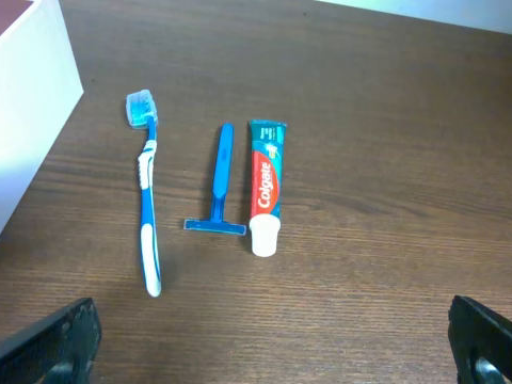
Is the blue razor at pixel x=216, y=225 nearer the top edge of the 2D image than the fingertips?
yes
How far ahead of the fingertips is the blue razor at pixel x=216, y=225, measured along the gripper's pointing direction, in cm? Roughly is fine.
15 centimeters
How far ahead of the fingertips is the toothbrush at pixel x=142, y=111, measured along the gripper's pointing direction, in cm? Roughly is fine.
23 centimeters
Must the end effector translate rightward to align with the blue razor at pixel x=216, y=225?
no
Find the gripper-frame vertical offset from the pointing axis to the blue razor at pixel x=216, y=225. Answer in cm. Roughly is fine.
down 6 centimeters
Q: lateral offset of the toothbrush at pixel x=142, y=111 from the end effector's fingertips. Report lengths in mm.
left 110 millimeters
